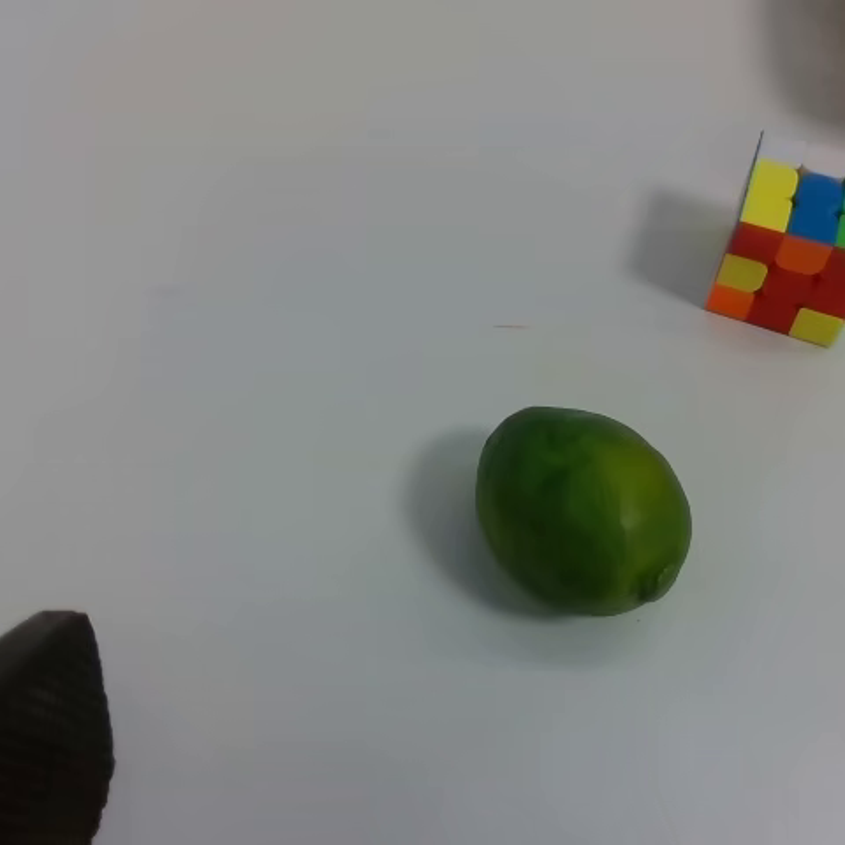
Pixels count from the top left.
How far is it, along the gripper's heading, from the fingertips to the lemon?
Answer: about 15.2 centimeters
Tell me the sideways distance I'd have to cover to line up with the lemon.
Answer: right: 2.5 centimeters
